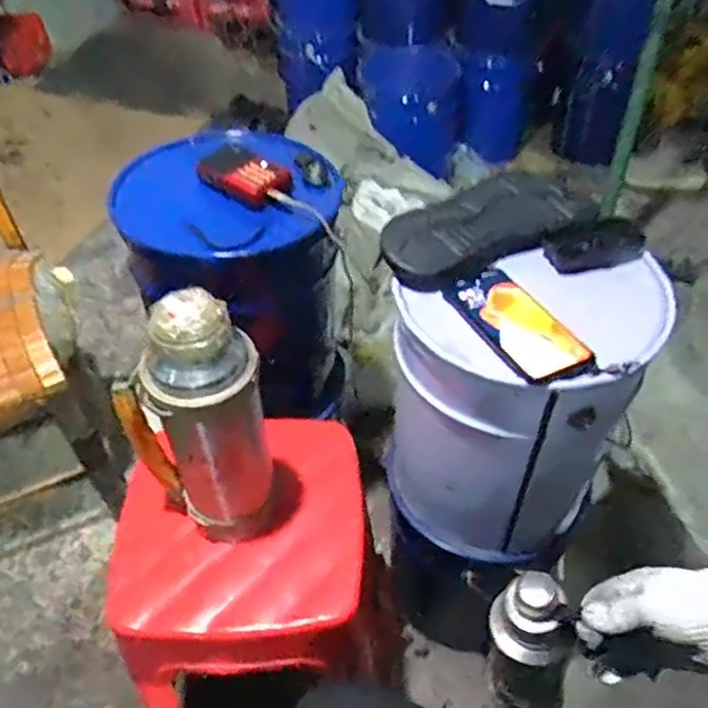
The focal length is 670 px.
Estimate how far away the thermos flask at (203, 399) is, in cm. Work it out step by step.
Opposite edges: (181, 289), (213, 539)
True span ≈ 26.6 cm
Apparent span = √((213 - 181)² + (539 - 289)²) = 252 px
Depth = focal length · true span / apparent span = 670 · 26.6 / 252 = 70.7 cm
